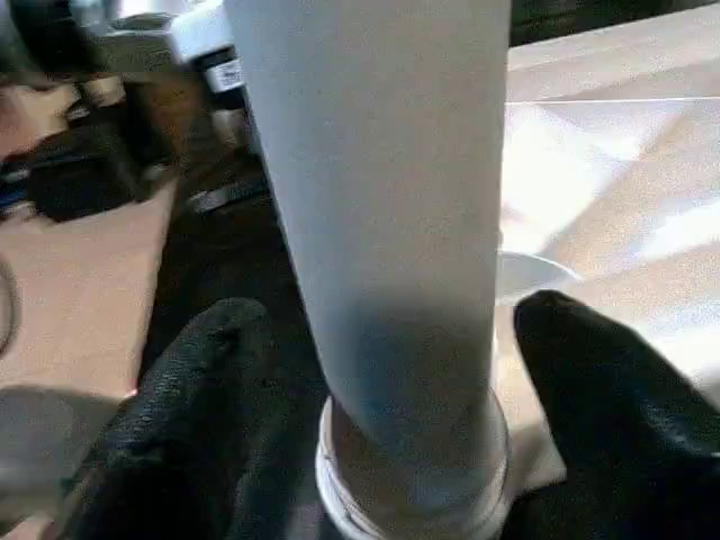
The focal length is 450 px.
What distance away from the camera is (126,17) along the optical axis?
0.239 m

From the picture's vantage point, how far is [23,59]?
0.854 ft

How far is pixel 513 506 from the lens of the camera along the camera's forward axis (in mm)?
156

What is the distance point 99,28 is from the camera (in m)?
0.241

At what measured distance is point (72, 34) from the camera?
0.817 feet

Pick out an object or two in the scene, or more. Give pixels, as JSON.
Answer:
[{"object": "leg", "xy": [383, 225]}]

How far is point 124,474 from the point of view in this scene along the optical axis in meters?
0.056

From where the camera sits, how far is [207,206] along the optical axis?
349 millimetres
